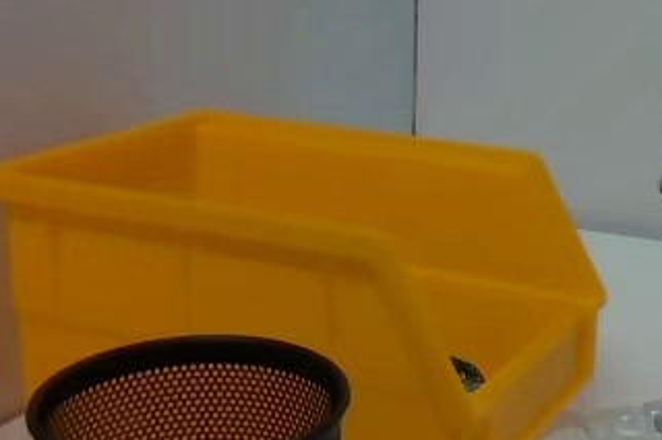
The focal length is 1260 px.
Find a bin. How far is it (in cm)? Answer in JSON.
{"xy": [203, 250], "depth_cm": 45.9}
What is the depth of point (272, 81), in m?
0.715
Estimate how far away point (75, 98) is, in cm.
56.6
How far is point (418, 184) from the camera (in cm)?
56.9
